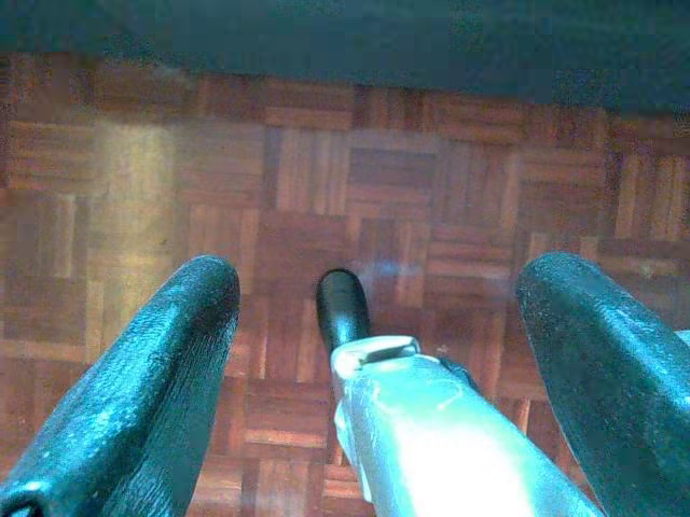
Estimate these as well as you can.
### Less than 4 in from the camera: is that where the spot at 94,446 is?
Yes.

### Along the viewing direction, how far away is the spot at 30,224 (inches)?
It's roughly 25.4 in from the lens.

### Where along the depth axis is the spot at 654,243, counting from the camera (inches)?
I'd estimate 26.0 in.

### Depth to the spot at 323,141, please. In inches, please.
25.2 in.

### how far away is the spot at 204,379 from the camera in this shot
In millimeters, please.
77 mm or so.

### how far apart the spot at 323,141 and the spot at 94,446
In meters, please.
The distance is about 0.617 m.

